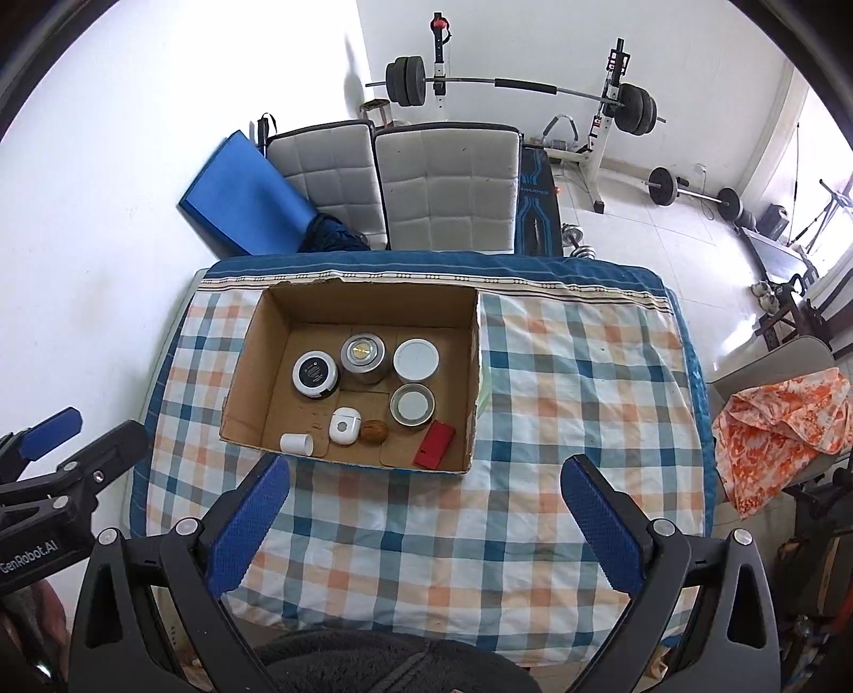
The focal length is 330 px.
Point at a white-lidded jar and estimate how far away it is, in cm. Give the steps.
Location: (415, 359)
Edges: (395, 370), (437, 349)
Apparent size = √((437 - 395)² + (370 - 349)²) = 47 px
True size ≈ 6.9 cm
Distance = focal length × true size / apparent size = 330 × 6.9 / 47 = 48.4 cm
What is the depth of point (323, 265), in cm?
62.5
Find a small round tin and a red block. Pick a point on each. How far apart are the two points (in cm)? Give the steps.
Small round tin: pixel (412, 405), depth ≈ 46.8 cm
Red block: pixel (434, 452), depth ≈ 45.0 cm
Gap across the image ≈ 7.1 cm
Depth gap = 46.8 - 45.0 = 1.8 cm
Straight-line distance = √(gap across the image² + depth gap²) = √(7.1² + 1.8²) = 7.3 cm
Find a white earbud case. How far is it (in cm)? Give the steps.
Location: (344, 425)
Edges: (341, 445), (349, 408)
Apparent size = √((349 - 341)² + (445 - 408)²) = 38 px
True size ≈ 5.7 cm
Distance = focal length × true size / apparent size = 330 × 5.7 / 38 = 49.5 cm
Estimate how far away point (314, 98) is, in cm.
105.6
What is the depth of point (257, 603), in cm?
36.6
